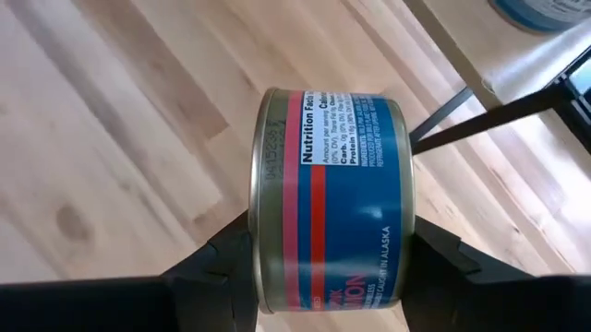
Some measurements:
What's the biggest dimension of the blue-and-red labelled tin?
2.7 inches.
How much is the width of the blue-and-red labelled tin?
1.8 inches.
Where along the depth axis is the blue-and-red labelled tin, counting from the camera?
3.1 inches.
